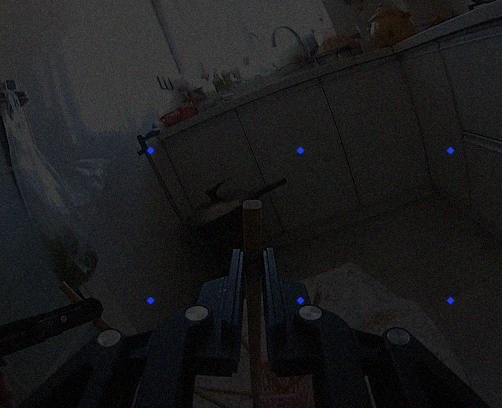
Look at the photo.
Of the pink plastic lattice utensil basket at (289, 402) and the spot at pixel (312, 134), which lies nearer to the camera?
The pink plastic lattice utensil basket at (289, 402)

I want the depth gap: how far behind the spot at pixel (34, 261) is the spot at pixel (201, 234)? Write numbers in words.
Seventy centimetres

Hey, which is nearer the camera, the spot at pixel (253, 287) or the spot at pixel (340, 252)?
The spot at pixel (253, 287)

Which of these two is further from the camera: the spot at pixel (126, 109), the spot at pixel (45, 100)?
The spot at pixel (126, 109)

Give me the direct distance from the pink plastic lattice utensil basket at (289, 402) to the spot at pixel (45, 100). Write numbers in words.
Ninety-three centimetres

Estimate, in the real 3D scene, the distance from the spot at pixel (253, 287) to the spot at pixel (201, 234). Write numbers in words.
One hundred four centimetres

